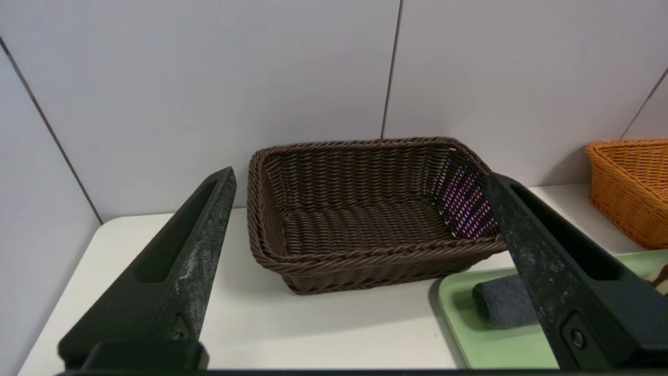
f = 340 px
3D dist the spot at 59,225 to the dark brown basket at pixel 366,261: 0.364 m
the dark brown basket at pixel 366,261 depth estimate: 0.310 m
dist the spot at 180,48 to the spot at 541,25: 0.421 m
